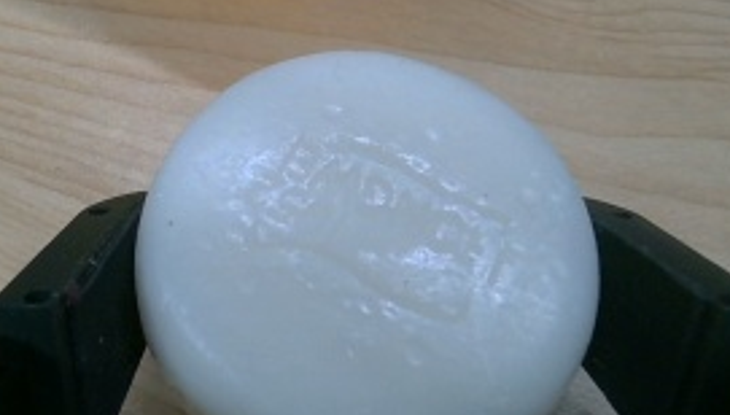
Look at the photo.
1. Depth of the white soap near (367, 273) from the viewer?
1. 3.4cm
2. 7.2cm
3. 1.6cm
2
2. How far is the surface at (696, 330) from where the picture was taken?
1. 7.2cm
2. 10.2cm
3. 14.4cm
1
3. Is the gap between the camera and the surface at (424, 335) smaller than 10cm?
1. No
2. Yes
2
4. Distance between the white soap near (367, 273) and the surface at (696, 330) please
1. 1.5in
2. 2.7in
1
